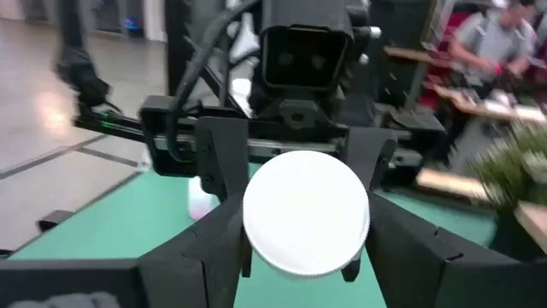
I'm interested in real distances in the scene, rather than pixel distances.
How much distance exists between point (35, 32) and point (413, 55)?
21.901 ft

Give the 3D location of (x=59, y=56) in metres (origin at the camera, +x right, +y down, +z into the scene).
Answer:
(-0.456, -0.207, 0.579)

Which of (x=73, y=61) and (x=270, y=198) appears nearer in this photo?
(x=270, y=198)

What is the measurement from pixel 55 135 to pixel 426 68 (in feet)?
13.62

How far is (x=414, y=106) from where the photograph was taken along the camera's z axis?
3.78m

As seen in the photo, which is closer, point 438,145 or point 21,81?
point 438,145

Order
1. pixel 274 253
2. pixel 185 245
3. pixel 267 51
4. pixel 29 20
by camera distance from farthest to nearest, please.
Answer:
pixel 29 20, pixel 267 51, pixel 274 253, pixel 185 245

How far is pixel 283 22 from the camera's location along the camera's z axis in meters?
0.14

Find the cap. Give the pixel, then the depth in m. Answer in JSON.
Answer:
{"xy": [306, 215], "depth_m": 0.094}

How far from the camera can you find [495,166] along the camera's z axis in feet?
1.26

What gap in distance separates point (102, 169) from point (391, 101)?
3.61m

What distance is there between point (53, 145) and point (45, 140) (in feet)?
0.35

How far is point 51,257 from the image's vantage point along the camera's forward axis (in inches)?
12.71

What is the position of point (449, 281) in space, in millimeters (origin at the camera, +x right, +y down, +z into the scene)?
(36, 26, 57)

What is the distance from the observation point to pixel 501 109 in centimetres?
192.4

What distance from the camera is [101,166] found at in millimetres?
2016

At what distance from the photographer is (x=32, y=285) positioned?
36 millimetres

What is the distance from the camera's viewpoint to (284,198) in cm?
9.8
